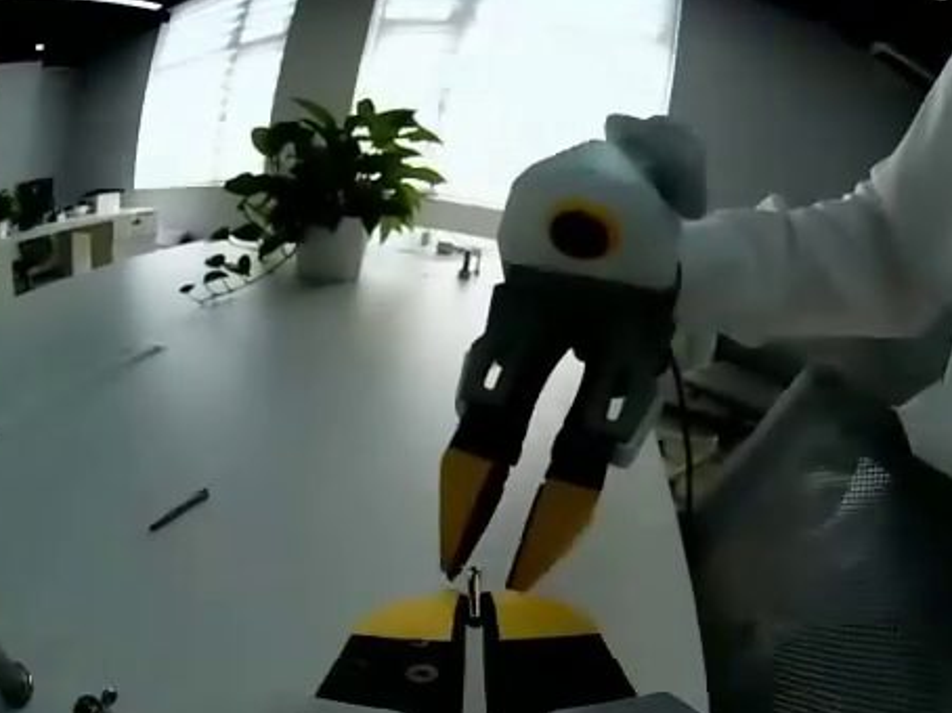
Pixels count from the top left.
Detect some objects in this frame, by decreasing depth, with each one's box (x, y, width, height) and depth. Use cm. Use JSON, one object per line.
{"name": "white cabinet", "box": [113, 212, 44, 48], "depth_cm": 221.8}
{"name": "green potted plant", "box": [214, 99, 231, 182], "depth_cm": 67.8}

